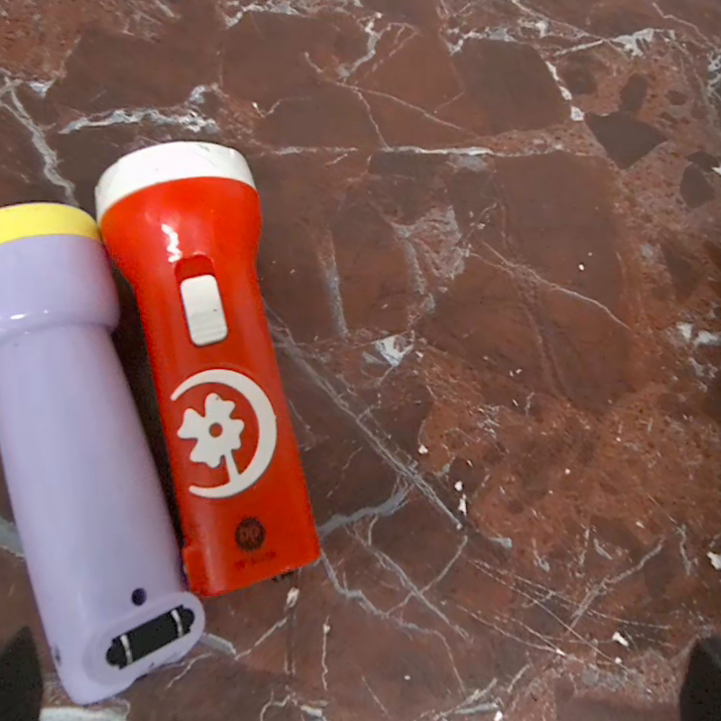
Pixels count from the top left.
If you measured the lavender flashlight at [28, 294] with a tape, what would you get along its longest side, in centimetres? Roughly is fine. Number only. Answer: 12
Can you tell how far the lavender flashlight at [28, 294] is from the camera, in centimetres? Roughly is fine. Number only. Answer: 18
